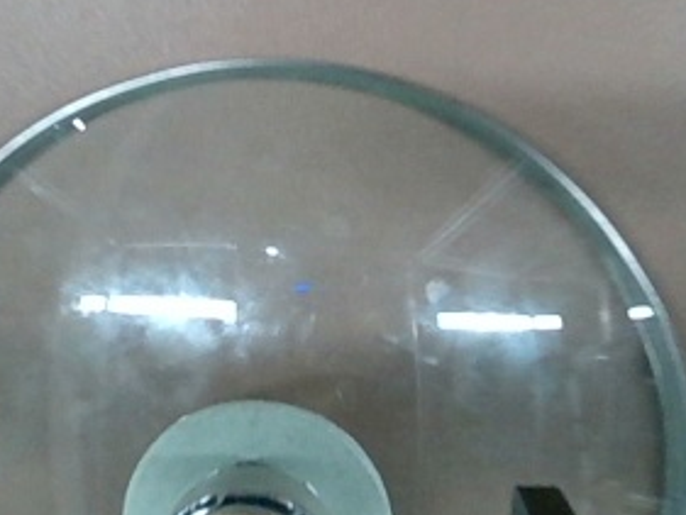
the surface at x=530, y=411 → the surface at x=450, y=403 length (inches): 0.9
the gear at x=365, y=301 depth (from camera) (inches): Not in the image
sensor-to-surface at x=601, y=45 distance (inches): 10.2
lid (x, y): x=286, y=291
